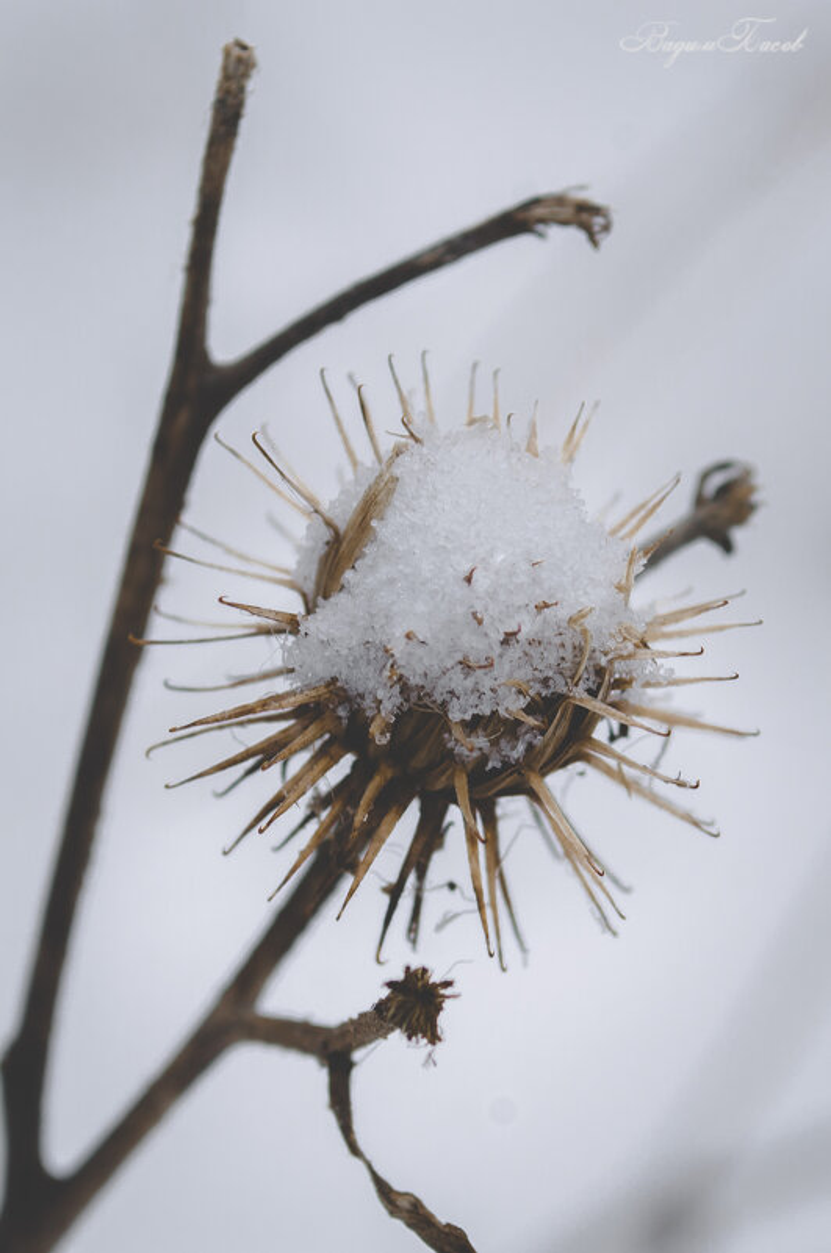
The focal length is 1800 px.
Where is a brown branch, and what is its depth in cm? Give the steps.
Position in the image: (420, 268)
Edge pixels: (216, 371), (601, 205)
Size in pixels = √((601 − 216)² + (371 − 205)²) = 419 px
Real size ≈ 1.9 cm
Depth = focal length × real size ÷ size in pixels = 1800 × 1.9 ÷ 419 = 8.2 cm
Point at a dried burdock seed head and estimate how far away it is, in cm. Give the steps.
Position in the image: (456, 654)
Edge pixels: (381, 940), (536, 429)
Size in pixels = √((536 − 381)² + (940 − 429)²) = 534 px
Real size ≈ 2.3 cm
Depth = focal length × real size ÷ size in pixels = 1800 × 2.3 ÷ 534 = 7.8 cm
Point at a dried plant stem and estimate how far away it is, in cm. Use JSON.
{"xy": [709, 512], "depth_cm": 9.9}
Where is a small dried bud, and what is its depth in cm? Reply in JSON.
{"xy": [415, 1005], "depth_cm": 7.2}
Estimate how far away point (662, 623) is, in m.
0.083
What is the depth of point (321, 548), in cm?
8.1
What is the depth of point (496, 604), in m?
0.076
